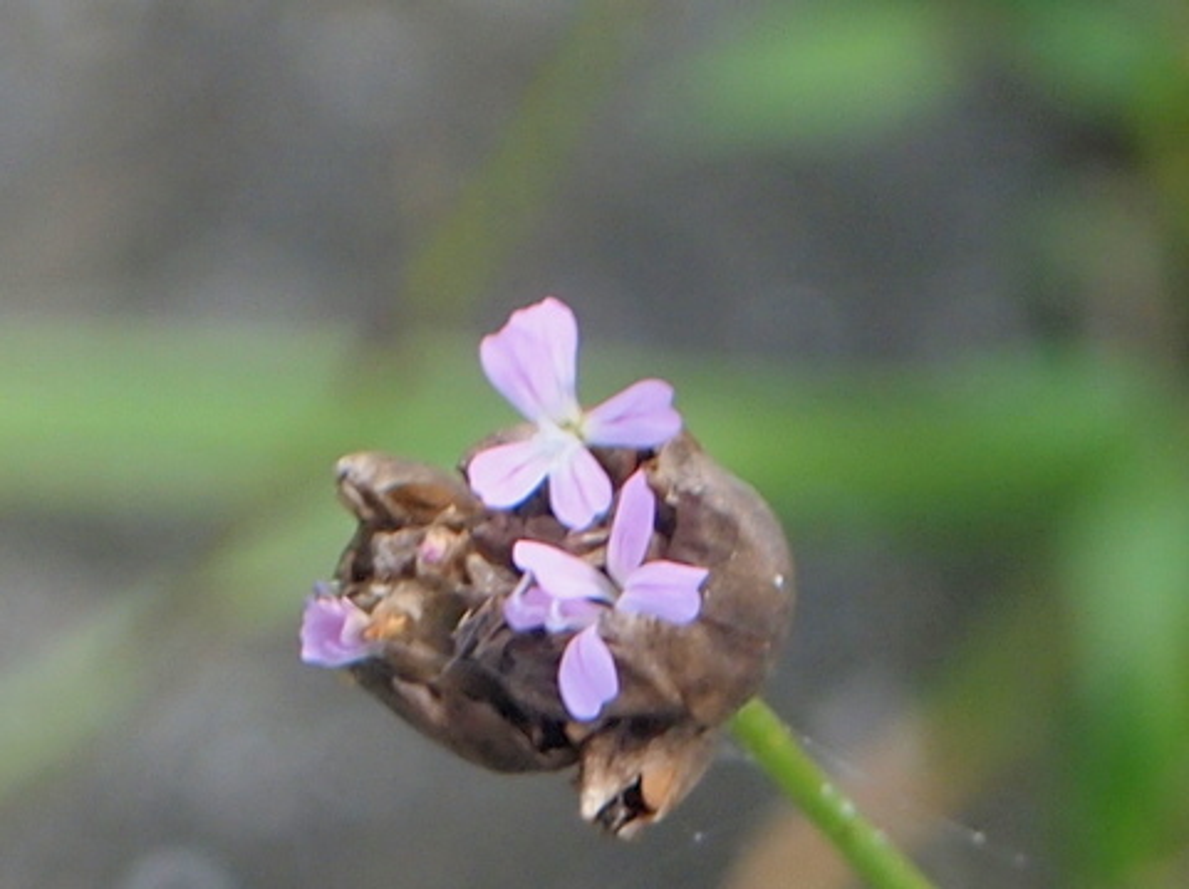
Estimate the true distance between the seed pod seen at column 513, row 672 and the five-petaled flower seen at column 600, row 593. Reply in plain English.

Somewhere around 0.4 centimetres.

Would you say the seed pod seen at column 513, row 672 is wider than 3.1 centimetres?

no

